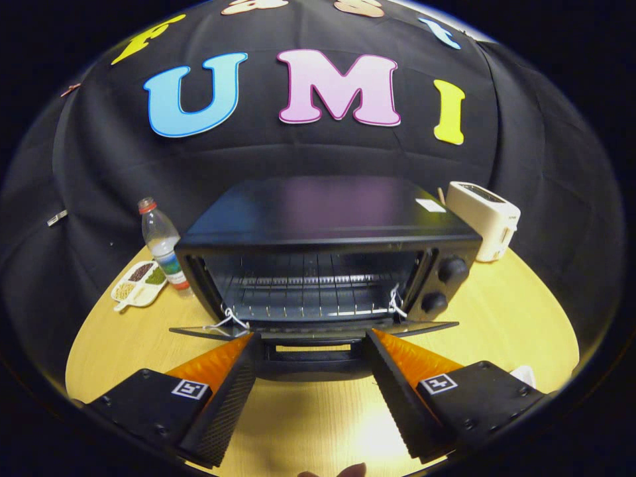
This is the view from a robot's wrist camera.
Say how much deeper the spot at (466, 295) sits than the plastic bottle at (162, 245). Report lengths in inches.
2.0 inches
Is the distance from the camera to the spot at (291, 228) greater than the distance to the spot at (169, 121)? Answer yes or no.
no
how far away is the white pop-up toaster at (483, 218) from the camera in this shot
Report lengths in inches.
15.8 inches
